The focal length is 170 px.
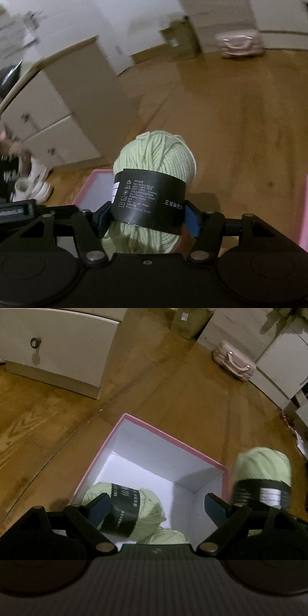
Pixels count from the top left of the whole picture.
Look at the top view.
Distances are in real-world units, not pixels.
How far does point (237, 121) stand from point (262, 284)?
47.2 cm

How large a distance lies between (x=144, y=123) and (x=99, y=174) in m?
0.330

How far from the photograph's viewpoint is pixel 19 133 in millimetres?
484

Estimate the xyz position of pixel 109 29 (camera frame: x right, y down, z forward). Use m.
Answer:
(-0.431, -1.252, 1.392)

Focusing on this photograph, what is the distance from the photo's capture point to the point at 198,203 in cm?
32.1

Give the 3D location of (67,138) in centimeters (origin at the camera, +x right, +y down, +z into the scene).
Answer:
(-24.4, -4.7, 45.5)

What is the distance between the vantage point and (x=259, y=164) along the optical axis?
319mm

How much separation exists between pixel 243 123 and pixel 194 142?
0.495ft

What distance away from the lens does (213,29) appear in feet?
2.953

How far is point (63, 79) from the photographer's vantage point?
37.3cm

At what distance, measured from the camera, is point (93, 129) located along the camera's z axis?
0.467 m

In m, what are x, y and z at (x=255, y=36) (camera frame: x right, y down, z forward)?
(0.553, -0.639, 0.669)

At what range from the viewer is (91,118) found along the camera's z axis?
461 mm

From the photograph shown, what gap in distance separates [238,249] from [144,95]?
86.3 cm

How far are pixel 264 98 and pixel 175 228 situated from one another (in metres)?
0.545

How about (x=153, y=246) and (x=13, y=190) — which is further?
(x=13, y=190)

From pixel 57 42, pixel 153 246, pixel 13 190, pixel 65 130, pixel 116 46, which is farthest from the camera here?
pixel 116 46

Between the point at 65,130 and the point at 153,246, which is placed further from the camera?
the point at 65,130

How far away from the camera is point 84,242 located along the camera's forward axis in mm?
60

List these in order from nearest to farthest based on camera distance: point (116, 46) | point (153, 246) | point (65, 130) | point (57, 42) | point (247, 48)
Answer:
point (153, 246), point (65, 130), point (247, 48), point (57, 42), point (116, 46)

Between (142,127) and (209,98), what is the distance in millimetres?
263

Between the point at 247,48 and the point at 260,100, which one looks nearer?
the point at 260,100

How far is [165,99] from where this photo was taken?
2.326 ft
